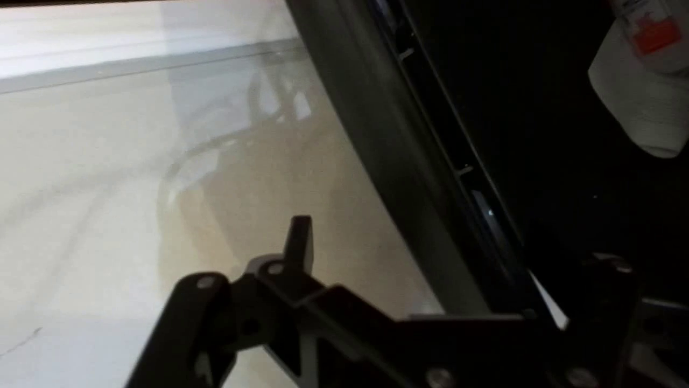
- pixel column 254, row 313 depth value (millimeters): 112
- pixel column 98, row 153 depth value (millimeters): 252
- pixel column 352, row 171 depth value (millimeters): 350
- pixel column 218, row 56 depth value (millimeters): 321
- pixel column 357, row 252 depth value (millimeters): 322
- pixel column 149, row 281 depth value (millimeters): 239
